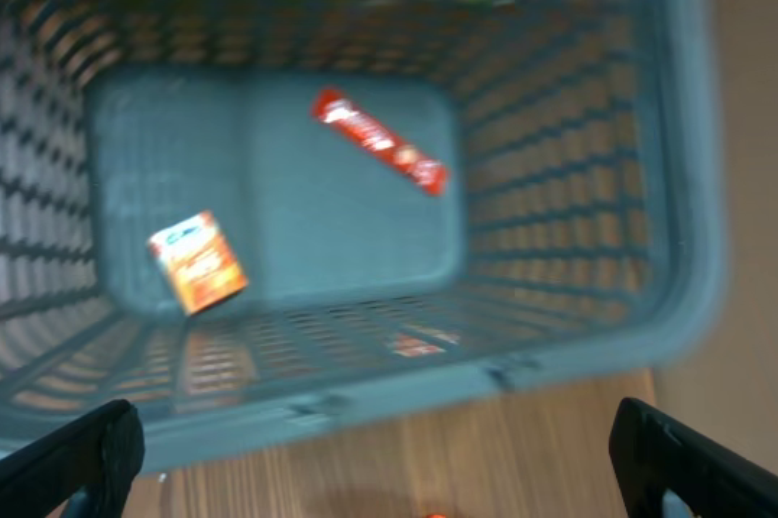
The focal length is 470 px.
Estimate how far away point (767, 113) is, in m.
0.47
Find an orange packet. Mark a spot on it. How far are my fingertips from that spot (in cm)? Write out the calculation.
Where the fingertips would meet: at (371, 425), depth ~ 9.5 cm
Orange packet: at (191, 249), depth ~ 39.5 cm
Ahead = object depth - fingertip depth = 39.5 - 9.5 = 30.0 cm
Right of the fingertips ~ -15.5 cm
Down from the fingertips ~ -4.1 cm
Distance = sqrt(ahead**2 + right**2 + down**2) = sqrt(30.0**2 + (-15.5)**2 + (-4.1)**2) = 34.0 cm
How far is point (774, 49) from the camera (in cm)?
45.5
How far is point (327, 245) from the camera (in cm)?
46.4
